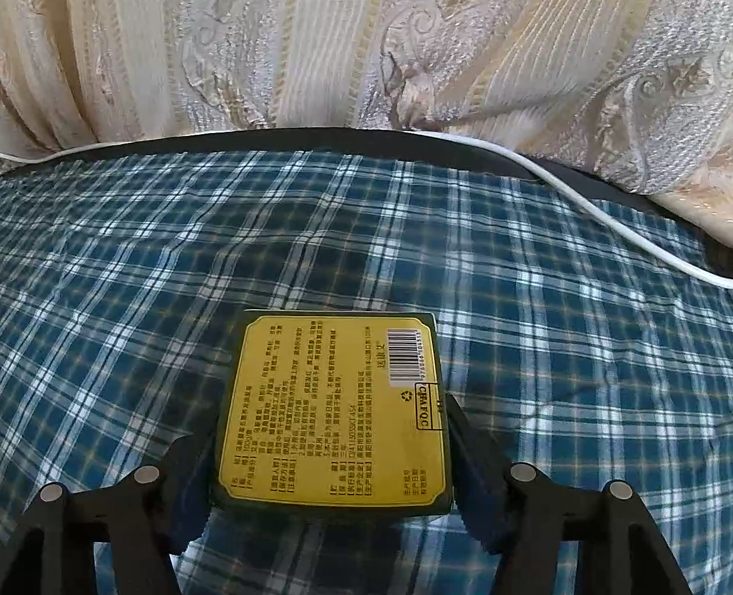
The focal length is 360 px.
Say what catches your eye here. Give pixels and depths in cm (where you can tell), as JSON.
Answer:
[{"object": "white cable", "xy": [591, 208]}, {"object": "yellow label", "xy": [336, 411], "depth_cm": 9.3}, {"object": "cloth", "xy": [103, 278], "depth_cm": 17.0}]

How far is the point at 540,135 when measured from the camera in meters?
0.234

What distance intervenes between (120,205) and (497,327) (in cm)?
26.8

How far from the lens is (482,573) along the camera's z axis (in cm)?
8.8

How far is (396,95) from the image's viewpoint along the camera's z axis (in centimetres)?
24.3

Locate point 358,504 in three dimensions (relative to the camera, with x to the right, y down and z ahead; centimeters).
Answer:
(-0.1, 5.1, 7.8)

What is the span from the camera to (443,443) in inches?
3.47

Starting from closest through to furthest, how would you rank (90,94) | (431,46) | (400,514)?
1. (400,514)
2. (431,46)
3. (90,94)

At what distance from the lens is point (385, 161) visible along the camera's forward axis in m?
0.247

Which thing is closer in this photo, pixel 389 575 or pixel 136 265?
pixel 389 575

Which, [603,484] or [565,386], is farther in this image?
[565,386]

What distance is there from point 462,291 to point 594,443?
9.4 cm

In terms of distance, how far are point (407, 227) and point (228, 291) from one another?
0.102 meters

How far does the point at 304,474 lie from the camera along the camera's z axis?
8.2cm

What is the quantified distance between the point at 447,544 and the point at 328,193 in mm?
197

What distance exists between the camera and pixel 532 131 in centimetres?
23.5

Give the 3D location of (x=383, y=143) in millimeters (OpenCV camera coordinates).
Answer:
(15, -120, 262)

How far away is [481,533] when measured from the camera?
0.215 feet
